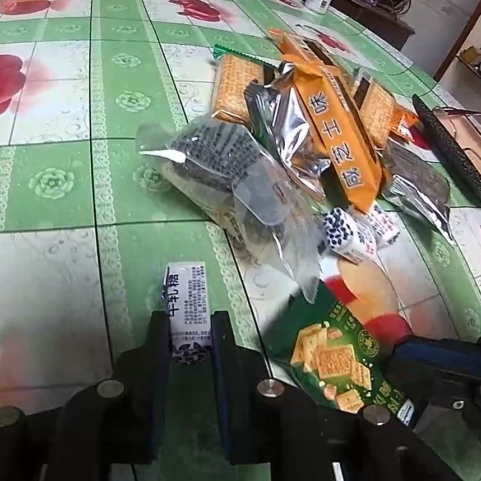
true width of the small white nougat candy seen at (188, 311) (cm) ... 1.4
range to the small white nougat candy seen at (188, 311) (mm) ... 118
